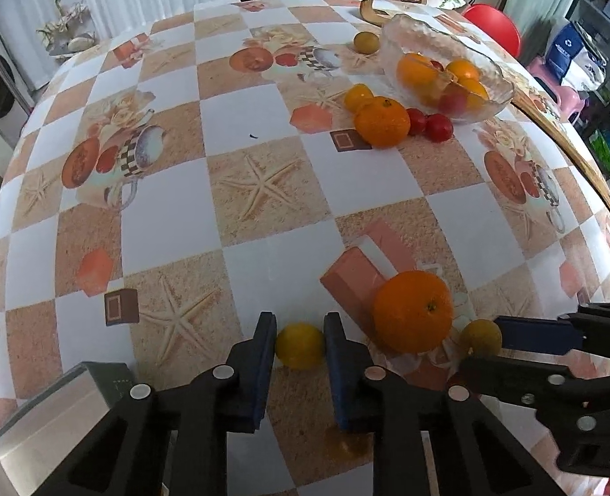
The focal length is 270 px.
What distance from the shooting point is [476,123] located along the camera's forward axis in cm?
19.7

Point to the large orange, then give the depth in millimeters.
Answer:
(411,310), 104 millimeters

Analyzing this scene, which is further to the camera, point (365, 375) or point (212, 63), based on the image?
point (212, 63)

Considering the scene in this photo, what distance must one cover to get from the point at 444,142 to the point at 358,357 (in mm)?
176

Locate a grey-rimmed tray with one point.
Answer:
(53, 417)

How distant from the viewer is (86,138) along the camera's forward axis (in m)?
0.166

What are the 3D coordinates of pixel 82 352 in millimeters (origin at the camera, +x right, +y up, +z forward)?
(-129, -61, 111)

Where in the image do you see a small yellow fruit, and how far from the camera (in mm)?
[299, 344], 111 mm

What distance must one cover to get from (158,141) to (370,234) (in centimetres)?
15.7

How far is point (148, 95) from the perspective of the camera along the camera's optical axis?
18.5cm

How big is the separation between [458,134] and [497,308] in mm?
141

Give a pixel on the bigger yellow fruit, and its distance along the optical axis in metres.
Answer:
[480,336], 0.110 metres

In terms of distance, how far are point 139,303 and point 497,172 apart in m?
0.266

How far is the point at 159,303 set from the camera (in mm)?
126

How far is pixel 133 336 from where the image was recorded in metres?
0.118

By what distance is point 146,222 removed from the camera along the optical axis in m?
0.142

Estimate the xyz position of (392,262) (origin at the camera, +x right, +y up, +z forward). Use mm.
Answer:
(47, -8, 143)

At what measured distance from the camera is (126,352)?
0.115 meters

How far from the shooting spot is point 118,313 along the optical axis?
0.400ft

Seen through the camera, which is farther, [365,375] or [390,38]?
[390,38]

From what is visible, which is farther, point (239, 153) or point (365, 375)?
point (239, 153)
